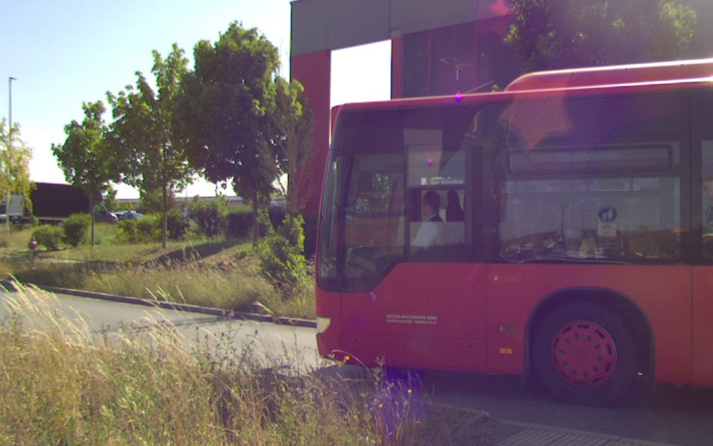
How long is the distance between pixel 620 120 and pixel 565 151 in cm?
52

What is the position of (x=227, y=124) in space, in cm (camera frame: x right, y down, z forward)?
(-429, -320, 2317)

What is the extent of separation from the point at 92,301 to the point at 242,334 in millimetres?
6626

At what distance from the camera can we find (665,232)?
5708 mm

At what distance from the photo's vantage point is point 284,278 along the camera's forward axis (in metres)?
13.9

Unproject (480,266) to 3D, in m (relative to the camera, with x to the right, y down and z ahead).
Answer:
(1.12, 0.38, 6.13)

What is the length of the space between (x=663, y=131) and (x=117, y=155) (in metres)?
25.8

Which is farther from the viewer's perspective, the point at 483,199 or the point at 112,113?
the point at 112,113

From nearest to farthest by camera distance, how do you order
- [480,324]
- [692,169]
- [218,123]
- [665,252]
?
[665,252] < [480,324] < [692,169] < [218,123]

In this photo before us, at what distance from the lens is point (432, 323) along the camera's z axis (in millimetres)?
6268

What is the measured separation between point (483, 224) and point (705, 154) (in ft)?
10.00

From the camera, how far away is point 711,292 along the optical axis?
5500 millimetres

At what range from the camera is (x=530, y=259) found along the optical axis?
5.95 m

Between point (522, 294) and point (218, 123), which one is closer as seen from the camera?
point (522, 294)

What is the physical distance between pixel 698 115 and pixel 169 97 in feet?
82.6

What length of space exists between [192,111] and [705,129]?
762 inches

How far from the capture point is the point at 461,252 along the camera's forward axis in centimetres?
623

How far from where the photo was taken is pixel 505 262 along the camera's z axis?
19.7ft

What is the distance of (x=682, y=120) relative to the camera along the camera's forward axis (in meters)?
5.52

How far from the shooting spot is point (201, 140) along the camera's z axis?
75.7 ft

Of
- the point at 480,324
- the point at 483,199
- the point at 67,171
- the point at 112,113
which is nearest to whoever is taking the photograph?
the point at 480,324

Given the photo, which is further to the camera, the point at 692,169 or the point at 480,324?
the point at 692,169

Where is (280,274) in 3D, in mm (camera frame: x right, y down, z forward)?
(-1539, 1036, 14209)
